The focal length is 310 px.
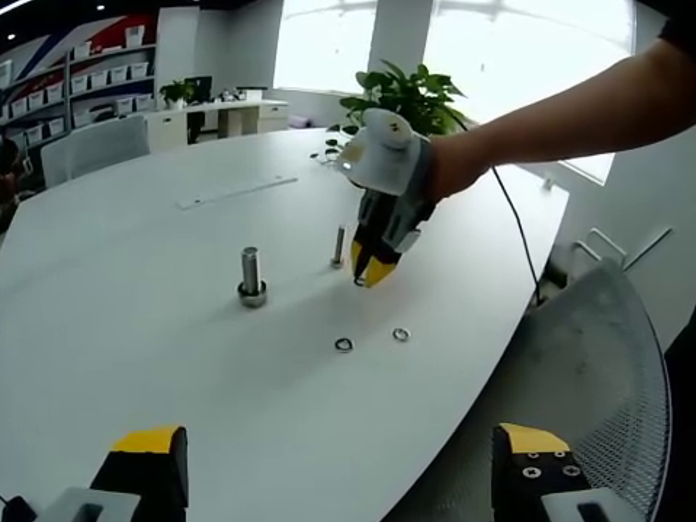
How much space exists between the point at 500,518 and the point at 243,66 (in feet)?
16.40

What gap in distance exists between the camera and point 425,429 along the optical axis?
0.764ft

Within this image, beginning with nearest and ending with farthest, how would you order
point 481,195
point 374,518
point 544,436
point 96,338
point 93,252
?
1. point 544,436
2. point 374,518
3. point 96,338
4. point 93,252
5. point 481,195

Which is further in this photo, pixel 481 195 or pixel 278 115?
pixel 278 115

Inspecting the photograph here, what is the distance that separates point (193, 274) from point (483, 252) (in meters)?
0.49

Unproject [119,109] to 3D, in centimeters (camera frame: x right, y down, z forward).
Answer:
(-290.2, -211.5, 285.6)

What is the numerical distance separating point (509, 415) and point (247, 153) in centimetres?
97.4

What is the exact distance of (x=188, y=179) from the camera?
68.2 centimetres

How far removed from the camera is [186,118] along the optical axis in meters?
2.21

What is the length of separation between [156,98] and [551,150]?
184.61 inches

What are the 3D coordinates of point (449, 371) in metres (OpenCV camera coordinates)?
(0.108, 0.112, 0.294)

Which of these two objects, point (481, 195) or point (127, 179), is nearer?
point (127, 179)

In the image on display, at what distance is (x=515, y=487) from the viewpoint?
0.195 ft

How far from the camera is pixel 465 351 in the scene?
32.1cm

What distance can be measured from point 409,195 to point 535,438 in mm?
245

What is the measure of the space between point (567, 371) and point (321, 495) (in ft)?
0.96

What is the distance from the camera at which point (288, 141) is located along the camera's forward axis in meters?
1.13

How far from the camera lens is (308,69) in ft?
10.62

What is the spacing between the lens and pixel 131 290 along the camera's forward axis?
32.2 cm

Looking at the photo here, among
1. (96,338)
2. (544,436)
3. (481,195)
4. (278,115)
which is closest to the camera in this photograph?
(544,436)

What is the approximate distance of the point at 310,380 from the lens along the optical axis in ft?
0.86

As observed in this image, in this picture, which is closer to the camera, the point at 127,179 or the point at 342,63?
the point at 127,179

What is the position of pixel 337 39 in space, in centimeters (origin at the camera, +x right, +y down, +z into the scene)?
(-6.9, -253.7, 285.3)
